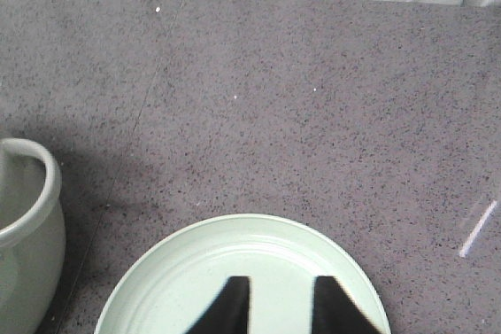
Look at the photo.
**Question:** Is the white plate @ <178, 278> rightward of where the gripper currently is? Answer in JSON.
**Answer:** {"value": false}

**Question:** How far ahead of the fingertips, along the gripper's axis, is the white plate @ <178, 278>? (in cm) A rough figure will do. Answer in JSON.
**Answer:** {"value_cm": 19}

